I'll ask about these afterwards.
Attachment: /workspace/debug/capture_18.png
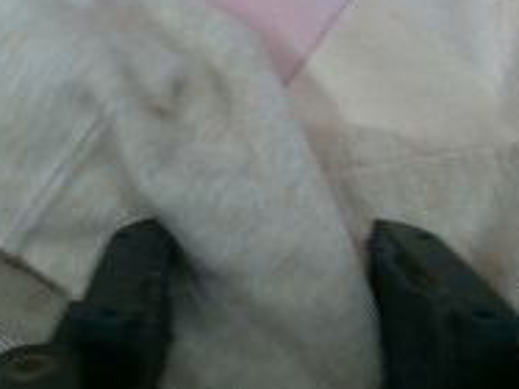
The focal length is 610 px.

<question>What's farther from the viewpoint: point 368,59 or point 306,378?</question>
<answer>point 368,59</answer>
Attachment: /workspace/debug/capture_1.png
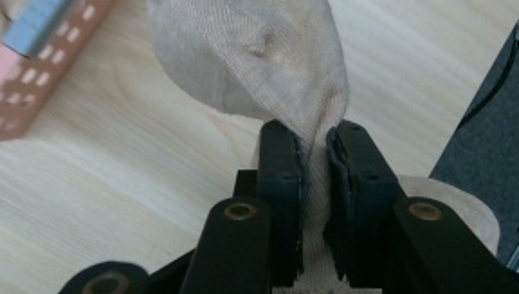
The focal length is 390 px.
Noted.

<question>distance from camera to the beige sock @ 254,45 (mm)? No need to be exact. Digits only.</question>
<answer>111</answer>
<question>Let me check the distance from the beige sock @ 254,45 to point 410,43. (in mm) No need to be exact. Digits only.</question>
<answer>183</answer>
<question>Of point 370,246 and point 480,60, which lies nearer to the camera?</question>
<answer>point 370,246</answer>
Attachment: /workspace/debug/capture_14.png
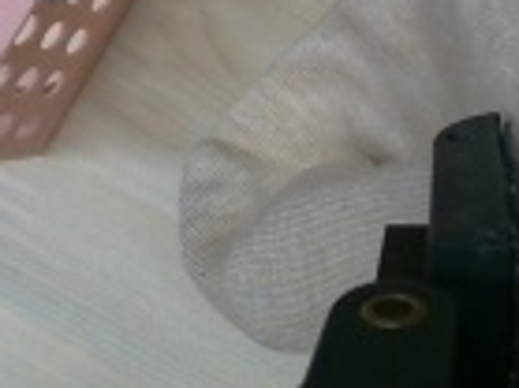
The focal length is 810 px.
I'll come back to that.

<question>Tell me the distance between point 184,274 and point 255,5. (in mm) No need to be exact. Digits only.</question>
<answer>92</answer>
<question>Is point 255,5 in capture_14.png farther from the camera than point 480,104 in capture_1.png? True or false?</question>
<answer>False.</answer>
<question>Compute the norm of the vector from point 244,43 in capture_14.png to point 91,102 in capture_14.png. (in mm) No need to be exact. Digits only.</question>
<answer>55</answer>
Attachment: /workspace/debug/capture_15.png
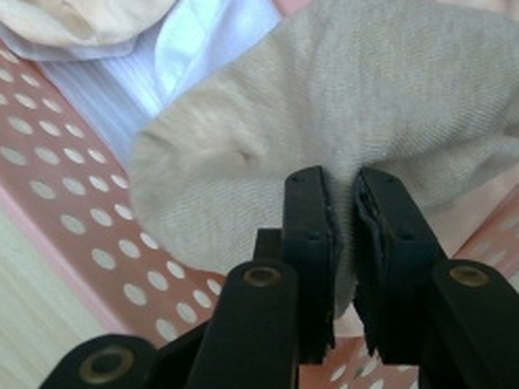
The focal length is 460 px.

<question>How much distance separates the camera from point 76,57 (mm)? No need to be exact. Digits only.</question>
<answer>205</answer>
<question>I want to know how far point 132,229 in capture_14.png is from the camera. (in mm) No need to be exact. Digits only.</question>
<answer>288</answer>
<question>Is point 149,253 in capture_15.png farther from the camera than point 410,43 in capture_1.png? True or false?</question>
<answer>False.</answer>
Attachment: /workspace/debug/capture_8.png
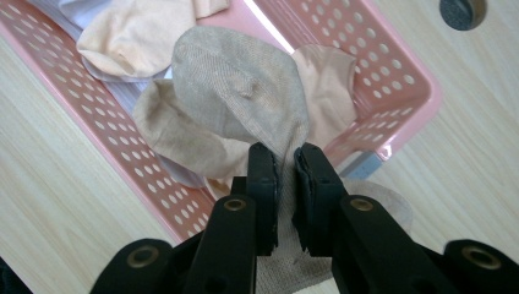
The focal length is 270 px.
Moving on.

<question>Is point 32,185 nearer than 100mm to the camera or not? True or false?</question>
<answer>False.</answer>
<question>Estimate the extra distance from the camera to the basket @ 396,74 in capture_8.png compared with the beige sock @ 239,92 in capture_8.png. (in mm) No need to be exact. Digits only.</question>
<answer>99</answer>
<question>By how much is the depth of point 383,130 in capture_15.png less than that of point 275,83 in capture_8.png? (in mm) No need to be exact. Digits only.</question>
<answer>20</answer>
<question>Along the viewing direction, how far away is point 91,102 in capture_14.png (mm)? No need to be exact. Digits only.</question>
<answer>288</answer>
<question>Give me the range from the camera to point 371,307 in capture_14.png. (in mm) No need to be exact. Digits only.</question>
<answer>69</answer>
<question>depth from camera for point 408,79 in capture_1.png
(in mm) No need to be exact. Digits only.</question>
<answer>258</answer>
